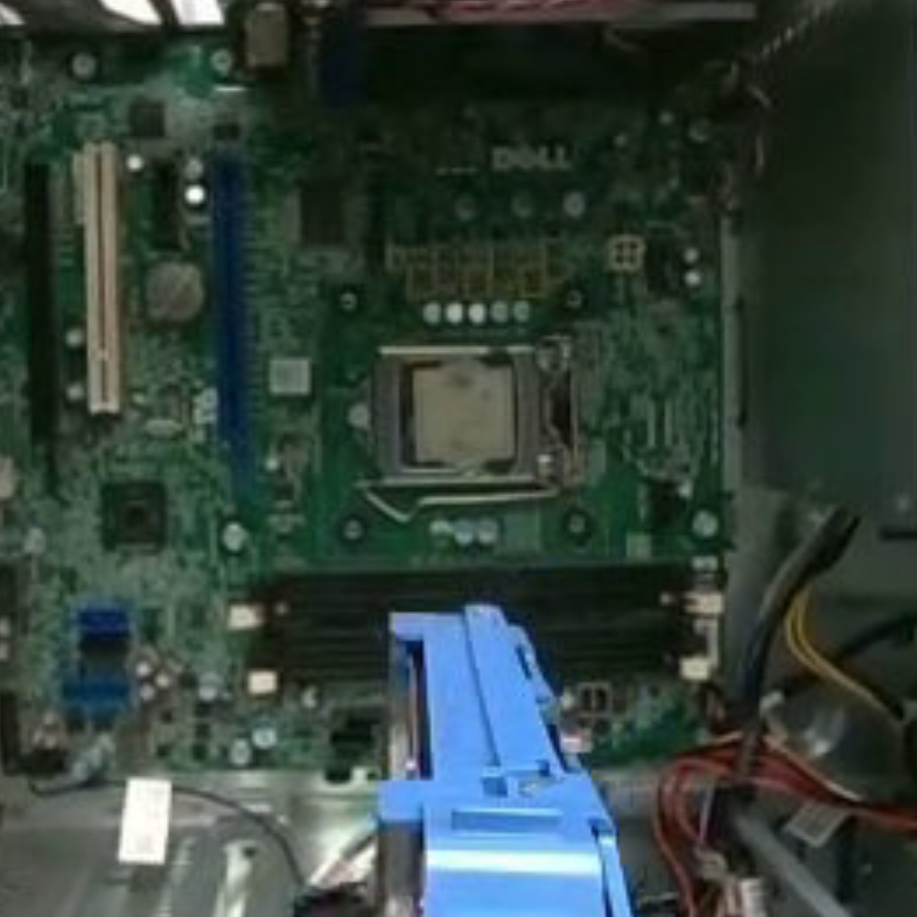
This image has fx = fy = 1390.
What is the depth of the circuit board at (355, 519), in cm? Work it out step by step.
Actual size ≈ 22.3 cm
Edge pixels: (349, 99), (359, 775)
Apparent size = √((359 - 349)² + (775 - 99)²) = 676 px
Depth = focal length × actual size / apparent size = 1390 × 22.3 / 676 = 45.9 cm
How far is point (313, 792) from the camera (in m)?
0.467
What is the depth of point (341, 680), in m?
0.458
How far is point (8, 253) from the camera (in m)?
0.446
